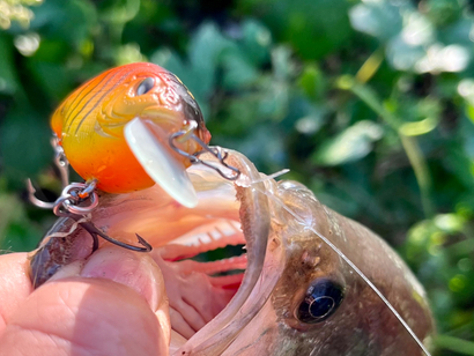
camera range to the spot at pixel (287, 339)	13.7 centimetres
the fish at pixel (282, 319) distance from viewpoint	13.5 centimetres
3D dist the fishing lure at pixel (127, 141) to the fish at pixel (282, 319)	5.1 centimetres
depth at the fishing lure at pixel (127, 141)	9.8 centimetres
